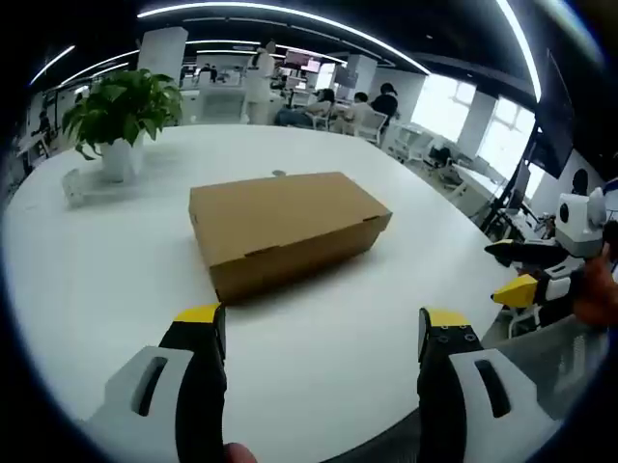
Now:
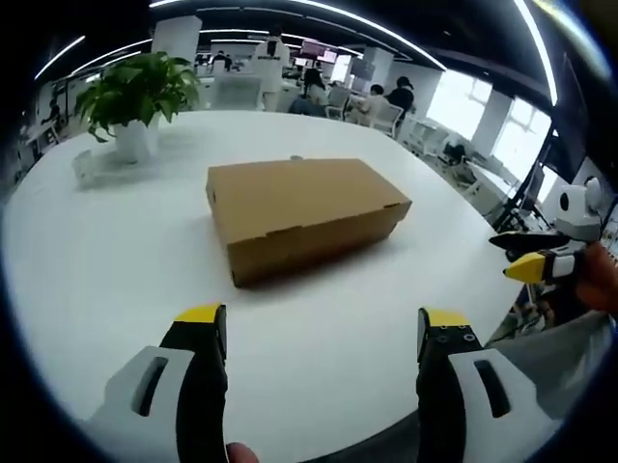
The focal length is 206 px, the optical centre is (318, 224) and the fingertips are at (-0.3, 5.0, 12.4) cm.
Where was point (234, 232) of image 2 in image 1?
[216, 252]
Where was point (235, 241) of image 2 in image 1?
[216, 263]
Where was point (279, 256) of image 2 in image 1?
[256, 276]
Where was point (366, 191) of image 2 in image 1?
[347, 204]
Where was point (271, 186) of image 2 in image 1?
[251, 206]
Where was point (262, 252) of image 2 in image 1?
[241, 272]
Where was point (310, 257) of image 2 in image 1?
[286, 275]
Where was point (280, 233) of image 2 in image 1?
[258, 254]
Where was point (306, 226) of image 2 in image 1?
[283, 245]
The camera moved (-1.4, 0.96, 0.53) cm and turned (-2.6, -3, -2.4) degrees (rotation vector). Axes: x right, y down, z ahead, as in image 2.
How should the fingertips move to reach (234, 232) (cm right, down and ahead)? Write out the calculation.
In image 1: (216, 252)
Lens distortion: small
Without the rotation = (216, 252) rotated by (2.6, 3, 2.4) degrees = (229, 238)
Parallax in y = 238 − 232 = 6 px, too small to triangulate
Estimated depth ≈ 19.0 cm
Right of the camera ≈ -8.3 cm
Down from the camera ≈ 0.9 cm
Offset = (right, down, depth) − fingertips = (-8.3, 0.9, 19.0) − (-0.3, 5.0, 12.4) = (-8.0, -4.1, 6.6) cm
Between the fingers? no
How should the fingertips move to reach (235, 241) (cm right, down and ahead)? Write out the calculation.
In image 1: (216, 263)
Lens distortion: small
Without the rotation = (216, 263) rotated by (2.6, 3, 2.4) degrees = (228, 249)
Parallax in y = 249 − 241 = 8 px, too small to triangulate
Estimated depth ≈ 18.2 cm
Right of the camera ≈ -7.8 cm
Down from the camera ≈ 1.7 cm
Offset = (right, down, depth) − fingertips = (-7.8, 1.7, 18.2) − (-0.3, 5.0, 12.4) = (-7.5, -3.3, 5.8) cm
Between the fingers? no
